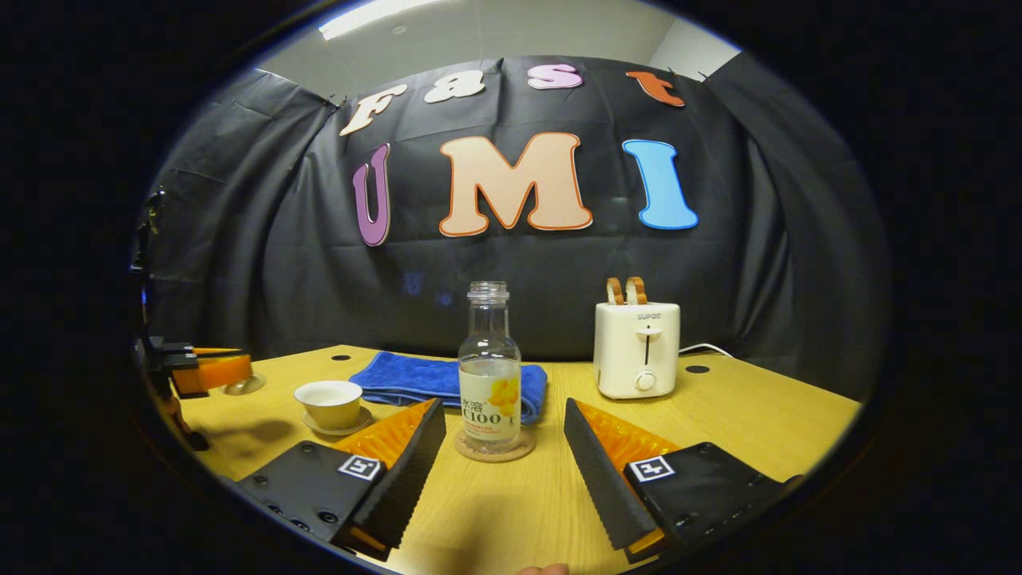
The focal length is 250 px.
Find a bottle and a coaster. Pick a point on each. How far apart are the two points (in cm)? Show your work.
Bottle: at (488, 354), depth ≈ 22.8 cm
Coaster: at (527, 440), depth ≈ 25.7 cm
Offset across the image ≈ 14.1 cm
Depth offset = 25.7 − 22.8 = 2.9 cm
Straight-line distance = √(offset across the image² + depth offset²) = √(14.1² + 2.9²) = 14.4 cm
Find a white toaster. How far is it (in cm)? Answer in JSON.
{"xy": [636, 328], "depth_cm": 33.4}
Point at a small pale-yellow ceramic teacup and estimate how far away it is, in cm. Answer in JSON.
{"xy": [328, 398], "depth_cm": 22.9}
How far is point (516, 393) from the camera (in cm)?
23.6
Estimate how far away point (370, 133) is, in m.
0.663
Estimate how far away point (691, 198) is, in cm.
49.5
